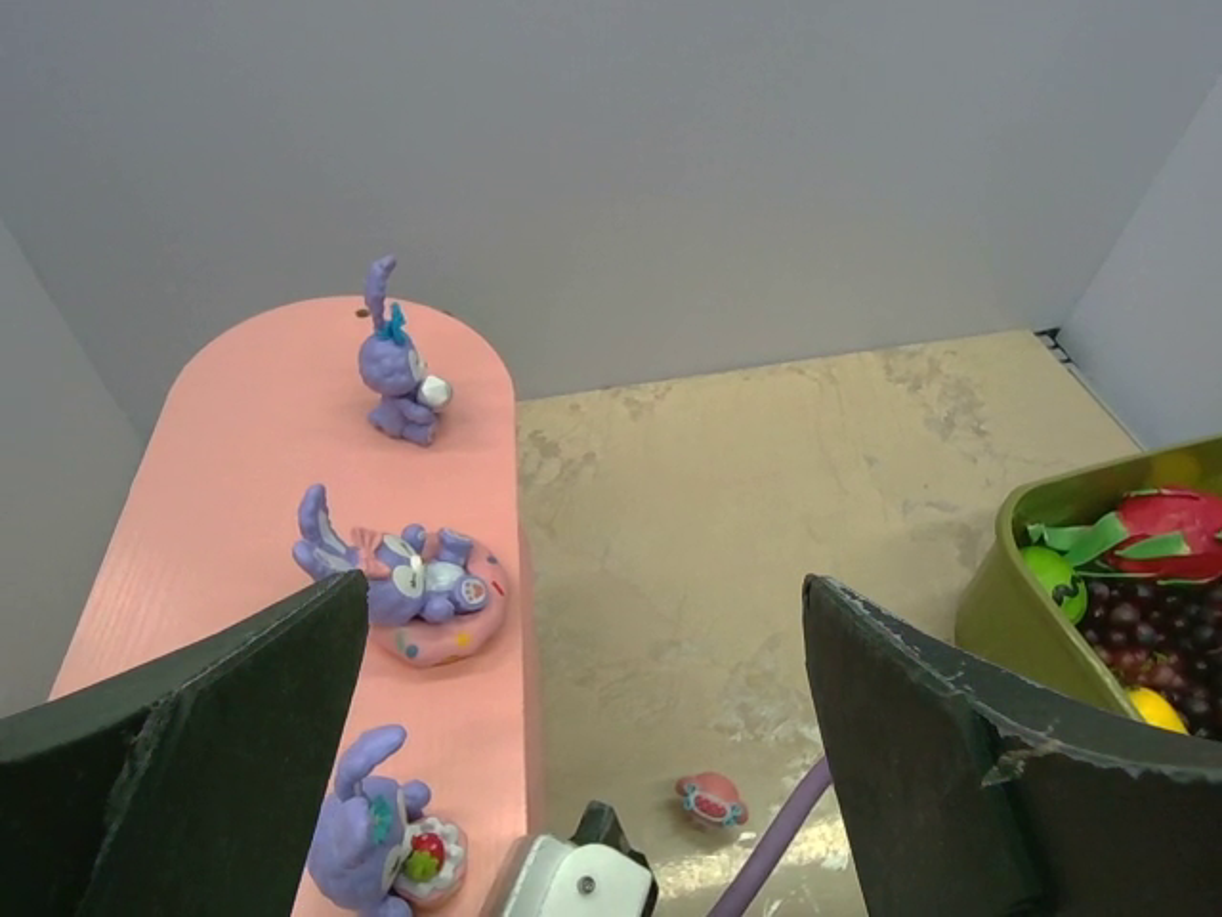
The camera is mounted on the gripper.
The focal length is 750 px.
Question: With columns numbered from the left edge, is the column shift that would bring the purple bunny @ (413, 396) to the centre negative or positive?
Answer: positive

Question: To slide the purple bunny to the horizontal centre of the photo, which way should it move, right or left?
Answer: right

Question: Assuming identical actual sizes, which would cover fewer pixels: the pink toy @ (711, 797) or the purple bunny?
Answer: the pink toy

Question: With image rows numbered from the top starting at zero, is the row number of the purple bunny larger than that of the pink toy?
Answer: no

